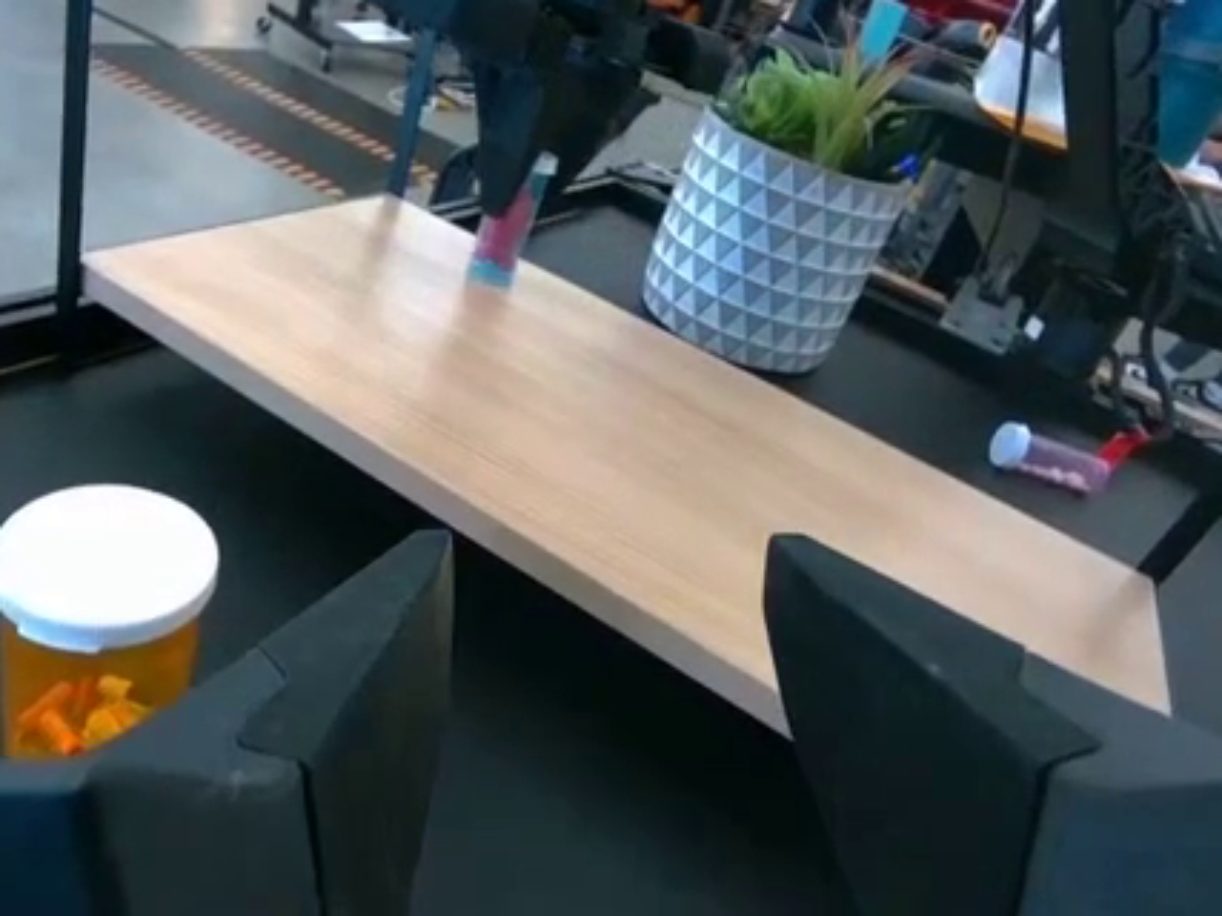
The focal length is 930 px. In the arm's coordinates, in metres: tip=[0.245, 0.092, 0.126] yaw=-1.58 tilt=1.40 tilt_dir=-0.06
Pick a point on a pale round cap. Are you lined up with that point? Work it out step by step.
Pale round cap: at (104, 556)
Going straight down, the gripper lands: below the image
Error right in the image ≈ -0.081 m
Error up in the image ≈ 0.064 m
Image right, in the arm's axes = (cos(yaw), sin(yaw)) = (cos(-1.58), sin(-1.58)) = (-0.009, -1.000)
Image up, in the arm's axes = (-sin(yaw), cos(yaw)) = (1.000, -0.009)
Move = error right * image right + error up * image up = -0.081 * (-0.009, -1.000) + 0.064 * (1.000, -0.009) = (0.065, 0.080) m
Goal = tip + move = (0.245, 0.092) + (0.065, 0.080) = (0.310, 0.172) m
Length of the move = sqrt(0.065^2 + 0.080^2) = 0.103 m
Lined up (within 0.02 m)? 0.103 >= 0.02, so no
